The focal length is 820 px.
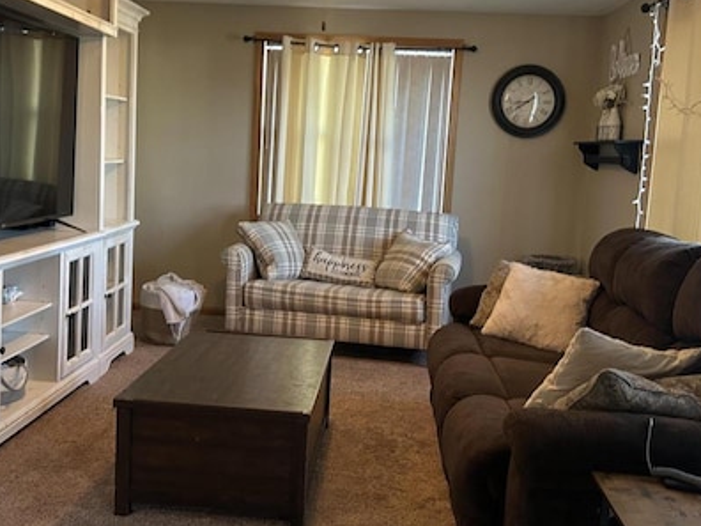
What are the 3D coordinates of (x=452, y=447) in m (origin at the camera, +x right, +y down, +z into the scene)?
(0.32, 0.58, 2.63)

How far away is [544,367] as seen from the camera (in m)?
3.45

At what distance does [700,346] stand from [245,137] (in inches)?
155

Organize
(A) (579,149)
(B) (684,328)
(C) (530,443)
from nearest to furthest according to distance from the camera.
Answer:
(C) (530,443), (B) (684,328), (A) (579,149)

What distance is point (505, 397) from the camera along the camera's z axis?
3.00 metres

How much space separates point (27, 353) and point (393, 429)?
5.75 feet

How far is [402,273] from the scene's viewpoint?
5.17 meters

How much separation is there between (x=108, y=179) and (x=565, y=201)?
10.5 ft

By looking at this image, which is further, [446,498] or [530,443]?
[446,498]

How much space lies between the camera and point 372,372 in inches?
190

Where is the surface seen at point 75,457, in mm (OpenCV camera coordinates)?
(-1106, 782, 3245)

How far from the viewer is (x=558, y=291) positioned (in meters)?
3.96

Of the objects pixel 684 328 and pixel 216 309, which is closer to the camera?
pixel 684 328

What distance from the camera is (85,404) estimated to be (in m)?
3.89

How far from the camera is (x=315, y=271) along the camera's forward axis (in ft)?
17.6

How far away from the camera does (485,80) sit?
5.90 meters

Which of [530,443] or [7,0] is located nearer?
[530,443]

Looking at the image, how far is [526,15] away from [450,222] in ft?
5.14

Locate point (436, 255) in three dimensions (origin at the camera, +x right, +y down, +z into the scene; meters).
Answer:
(0.54, -0.05, 5.22)

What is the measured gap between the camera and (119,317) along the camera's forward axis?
4694 mm

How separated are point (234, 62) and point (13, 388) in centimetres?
322

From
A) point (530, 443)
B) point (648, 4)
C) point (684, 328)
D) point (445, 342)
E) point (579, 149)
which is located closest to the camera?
point (530, 443)

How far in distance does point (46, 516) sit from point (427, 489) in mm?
1385
